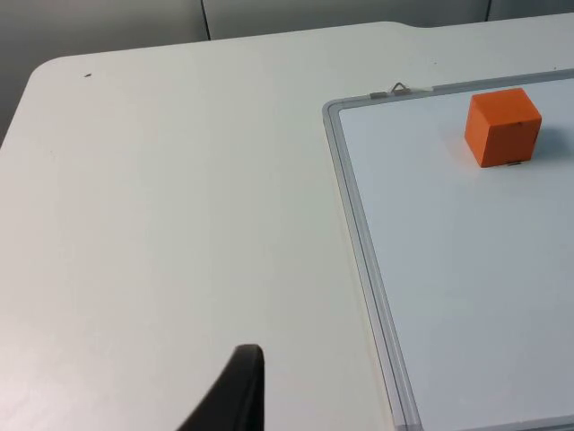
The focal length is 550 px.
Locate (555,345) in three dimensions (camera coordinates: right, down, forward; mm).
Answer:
(196, 88, 409)

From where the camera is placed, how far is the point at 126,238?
1.697ft

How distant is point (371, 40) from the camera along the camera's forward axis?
71.6cm

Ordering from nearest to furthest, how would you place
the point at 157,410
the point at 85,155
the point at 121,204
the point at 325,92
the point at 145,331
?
1. the point at 157,410
2. the point at 145,331
3. the point at 121,204
4. the point at 85,155
5. the point at 325,92

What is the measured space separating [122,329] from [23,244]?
5.90 inches

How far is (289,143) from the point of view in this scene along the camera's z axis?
0.592 metres

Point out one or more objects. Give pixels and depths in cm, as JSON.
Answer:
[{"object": "orange cube", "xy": [502, 127], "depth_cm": 49.9}]

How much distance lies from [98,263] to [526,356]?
0.363 meters

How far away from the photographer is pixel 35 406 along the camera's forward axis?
413 mm

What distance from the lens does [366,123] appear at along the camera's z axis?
59.7 cm

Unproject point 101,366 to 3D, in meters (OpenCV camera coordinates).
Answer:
(-0.146, 0.110, 0.430)

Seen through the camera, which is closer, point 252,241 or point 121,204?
point 252,241

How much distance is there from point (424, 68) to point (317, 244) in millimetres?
300

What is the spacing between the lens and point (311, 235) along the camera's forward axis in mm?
501

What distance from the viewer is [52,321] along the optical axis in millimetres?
461

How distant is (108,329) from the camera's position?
452mm

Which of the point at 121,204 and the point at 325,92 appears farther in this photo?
the point at 325,92

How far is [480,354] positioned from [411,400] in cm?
6.5
